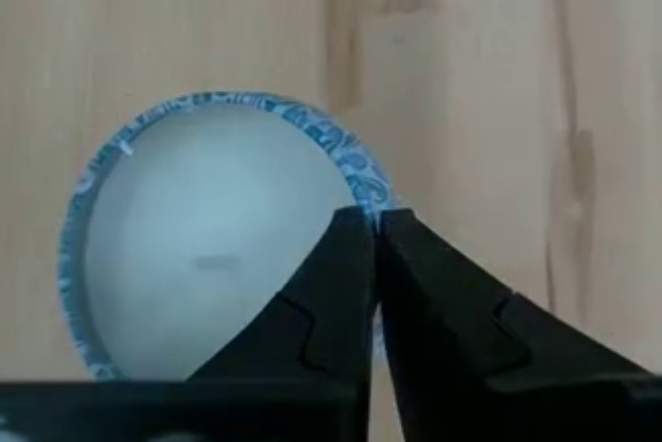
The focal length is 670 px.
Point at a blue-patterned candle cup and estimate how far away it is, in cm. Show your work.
Location: (216, 184)
Edges: (67, 323), (323, 115)
Apparent size = √((323 - 67)² + (323 - 115)²) = 330 px
Real size ≈ 6.0 cm
Depth = focal length · real size / apparent size = 670 · 6.0 / 330 = 12.2 cm
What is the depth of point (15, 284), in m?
0.205
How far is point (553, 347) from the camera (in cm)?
6.3
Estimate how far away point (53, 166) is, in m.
0.211
